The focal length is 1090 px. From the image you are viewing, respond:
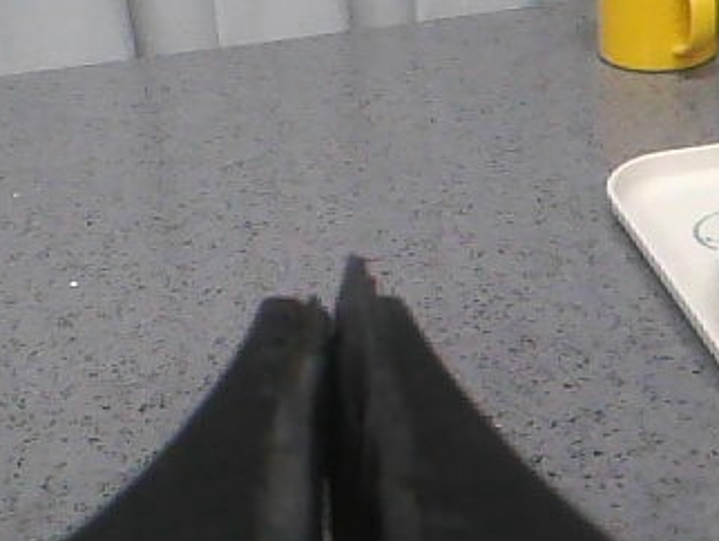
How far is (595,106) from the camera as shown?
1.954 ft

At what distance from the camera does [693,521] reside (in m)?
0.338

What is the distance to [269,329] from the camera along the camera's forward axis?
113 millimetres

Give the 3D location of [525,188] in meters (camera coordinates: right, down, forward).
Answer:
(0.079, -0.039, 0.521)

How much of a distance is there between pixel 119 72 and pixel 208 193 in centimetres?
20.4

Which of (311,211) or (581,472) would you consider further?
(311,211)

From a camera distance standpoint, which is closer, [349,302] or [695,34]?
[349,302]

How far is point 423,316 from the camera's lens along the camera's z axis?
43.7cm

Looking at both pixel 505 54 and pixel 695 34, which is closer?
pixel 695 34

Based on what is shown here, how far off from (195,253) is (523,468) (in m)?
0.417

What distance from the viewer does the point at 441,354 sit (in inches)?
16.30

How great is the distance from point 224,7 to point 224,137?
15.6 centimetres

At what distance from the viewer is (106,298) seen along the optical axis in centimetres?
47.1

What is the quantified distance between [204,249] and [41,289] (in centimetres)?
7.3

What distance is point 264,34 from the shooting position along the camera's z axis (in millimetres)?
733

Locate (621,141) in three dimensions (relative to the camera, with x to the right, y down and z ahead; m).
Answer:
(0.133, -0.065, 0.555)

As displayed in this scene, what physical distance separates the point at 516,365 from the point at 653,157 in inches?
6.04

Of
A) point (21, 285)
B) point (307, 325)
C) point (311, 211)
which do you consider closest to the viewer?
point (307, 325)

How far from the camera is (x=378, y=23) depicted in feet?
2.455

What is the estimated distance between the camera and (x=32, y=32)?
27.73 inches

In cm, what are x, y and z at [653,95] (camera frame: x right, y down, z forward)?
(16.2, -9.6, 60.0)

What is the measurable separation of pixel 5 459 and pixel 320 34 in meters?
0.425

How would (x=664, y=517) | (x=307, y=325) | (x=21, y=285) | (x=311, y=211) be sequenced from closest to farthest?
(x=307, y=325) < (x=664, y=517) < (x=21, y=285) < (x=311, y=211)
